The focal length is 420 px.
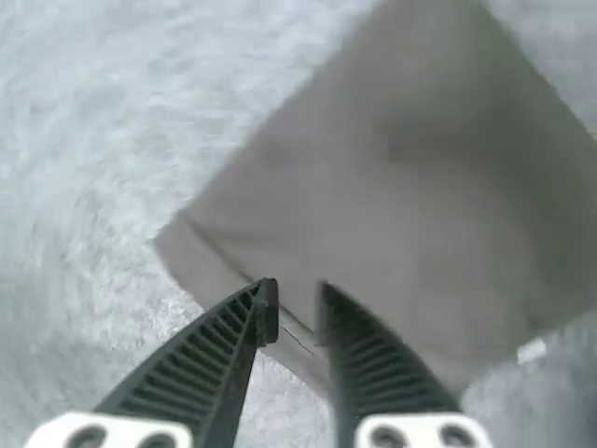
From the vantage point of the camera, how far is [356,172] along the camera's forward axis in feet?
0.67

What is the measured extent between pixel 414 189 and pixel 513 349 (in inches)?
3.75

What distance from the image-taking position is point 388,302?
214mm

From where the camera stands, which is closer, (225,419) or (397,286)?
(225,419)

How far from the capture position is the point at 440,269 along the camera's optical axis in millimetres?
209

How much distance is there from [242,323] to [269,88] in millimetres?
127

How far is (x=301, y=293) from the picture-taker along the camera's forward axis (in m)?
0.22

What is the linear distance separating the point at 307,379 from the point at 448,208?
11.5 centimetres

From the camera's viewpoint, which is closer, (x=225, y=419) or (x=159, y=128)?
(x=225, y=419)

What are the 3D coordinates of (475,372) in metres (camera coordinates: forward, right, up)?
(0.216, 0.086, -0.076)

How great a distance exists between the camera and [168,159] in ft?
0.69

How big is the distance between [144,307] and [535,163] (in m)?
0.21

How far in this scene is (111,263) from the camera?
0.22 meters

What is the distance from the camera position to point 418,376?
0.09 m

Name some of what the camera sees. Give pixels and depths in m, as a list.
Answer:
- dark shirt (420,187): 0.203 m
- counter (94,140): 0.213 m

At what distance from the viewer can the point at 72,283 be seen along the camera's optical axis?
0.23 meters

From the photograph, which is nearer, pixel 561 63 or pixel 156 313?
pixel 561 63

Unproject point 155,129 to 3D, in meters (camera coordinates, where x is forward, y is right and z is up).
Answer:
(0.209, -0.075, 0.047)
